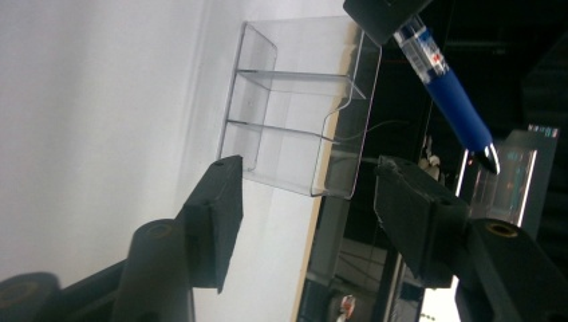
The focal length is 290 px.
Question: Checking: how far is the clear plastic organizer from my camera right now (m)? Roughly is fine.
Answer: About 0.21 m.

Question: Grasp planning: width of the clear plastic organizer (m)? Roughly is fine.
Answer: About 0.12 m.

